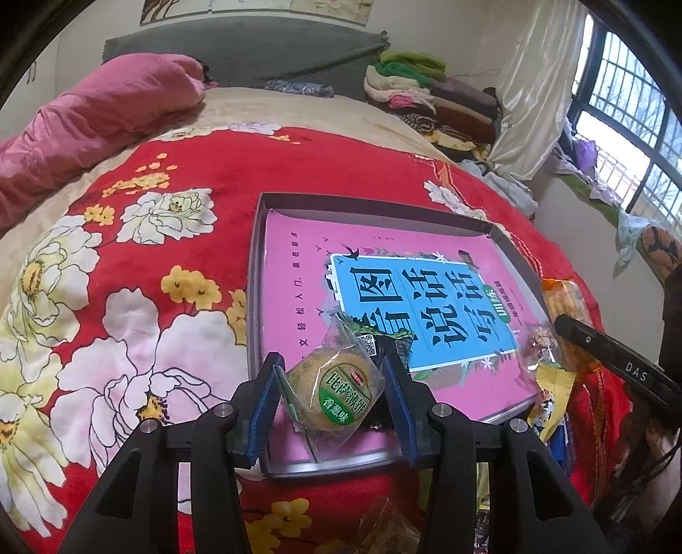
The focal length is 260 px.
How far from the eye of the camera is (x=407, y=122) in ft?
4.176

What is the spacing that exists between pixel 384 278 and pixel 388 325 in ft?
0.159

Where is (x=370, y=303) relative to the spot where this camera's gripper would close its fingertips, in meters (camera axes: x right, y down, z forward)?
(0.027, -0.026, 0.070)

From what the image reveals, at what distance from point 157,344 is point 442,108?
1839 mm

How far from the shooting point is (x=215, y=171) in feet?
0.948

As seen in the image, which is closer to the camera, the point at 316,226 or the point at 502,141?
the point at 316,226

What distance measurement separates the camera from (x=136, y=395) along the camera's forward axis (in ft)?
0.382

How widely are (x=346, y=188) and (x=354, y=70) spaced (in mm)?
1783

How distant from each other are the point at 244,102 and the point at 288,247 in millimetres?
914

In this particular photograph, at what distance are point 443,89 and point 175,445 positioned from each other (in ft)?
6.407

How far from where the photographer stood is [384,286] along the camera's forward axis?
21.6 cm

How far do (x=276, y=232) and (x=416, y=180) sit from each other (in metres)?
0.315

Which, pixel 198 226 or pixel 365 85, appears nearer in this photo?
pixel 198 226

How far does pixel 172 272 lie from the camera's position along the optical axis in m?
0.153

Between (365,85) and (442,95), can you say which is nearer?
(442,95)

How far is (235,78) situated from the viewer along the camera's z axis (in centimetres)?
123.7

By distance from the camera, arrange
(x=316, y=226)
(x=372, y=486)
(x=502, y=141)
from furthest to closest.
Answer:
(x=502, y=141), (x=316, y=226), (x=372, y=486)

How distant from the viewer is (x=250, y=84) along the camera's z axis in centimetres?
129.0

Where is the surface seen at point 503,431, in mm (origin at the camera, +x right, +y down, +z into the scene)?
(55, 45, 64)

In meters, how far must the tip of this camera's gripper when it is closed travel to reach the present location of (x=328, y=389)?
0.028

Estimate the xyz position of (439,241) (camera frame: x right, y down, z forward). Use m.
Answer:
(0.120, -0.058, 0.285)

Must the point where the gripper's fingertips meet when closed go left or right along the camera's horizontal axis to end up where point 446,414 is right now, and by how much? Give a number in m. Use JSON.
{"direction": "right", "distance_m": 0.034}

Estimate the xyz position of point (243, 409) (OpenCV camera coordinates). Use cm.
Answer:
(-3.0, 3.9, 7.6)

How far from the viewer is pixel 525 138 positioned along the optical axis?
1104 mm

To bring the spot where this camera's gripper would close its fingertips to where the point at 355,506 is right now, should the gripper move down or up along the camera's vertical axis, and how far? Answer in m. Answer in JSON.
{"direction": "down", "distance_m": 0.071}

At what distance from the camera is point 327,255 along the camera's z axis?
8.95 inches

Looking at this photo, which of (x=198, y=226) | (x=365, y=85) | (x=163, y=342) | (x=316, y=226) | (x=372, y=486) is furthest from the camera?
(x=365, y=85)
